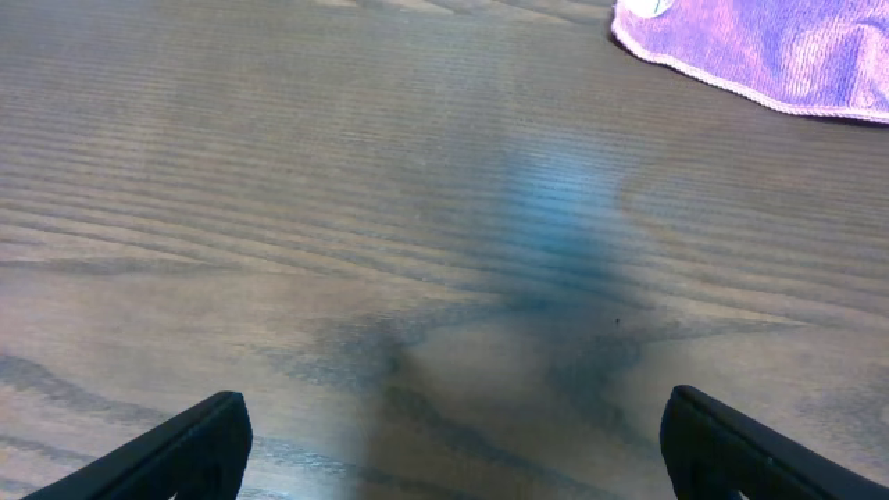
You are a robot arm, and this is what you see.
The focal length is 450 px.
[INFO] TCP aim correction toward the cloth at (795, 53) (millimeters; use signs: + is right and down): (193, -62)
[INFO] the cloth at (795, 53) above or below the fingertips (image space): above
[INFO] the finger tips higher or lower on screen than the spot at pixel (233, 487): higher
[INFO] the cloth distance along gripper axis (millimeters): 200
